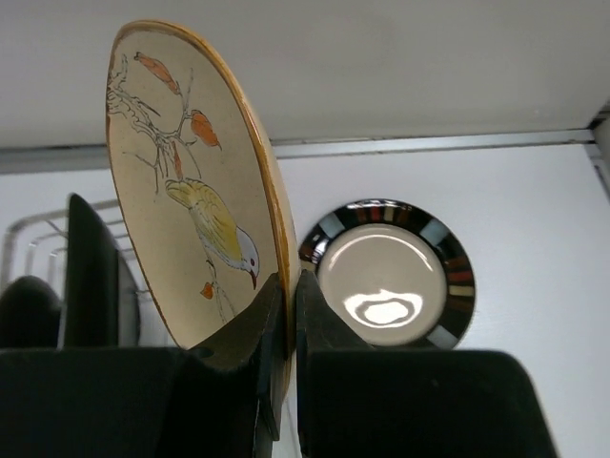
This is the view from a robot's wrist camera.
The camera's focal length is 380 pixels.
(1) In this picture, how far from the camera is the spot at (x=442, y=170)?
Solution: Estimated at 56.0cm.
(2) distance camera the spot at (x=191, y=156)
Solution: 18.8cm, roughly.
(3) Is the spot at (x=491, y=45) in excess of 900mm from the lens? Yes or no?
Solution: no
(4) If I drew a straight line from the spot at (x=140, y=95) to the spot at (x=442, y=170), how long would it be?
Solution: I'd say 46.4cm.
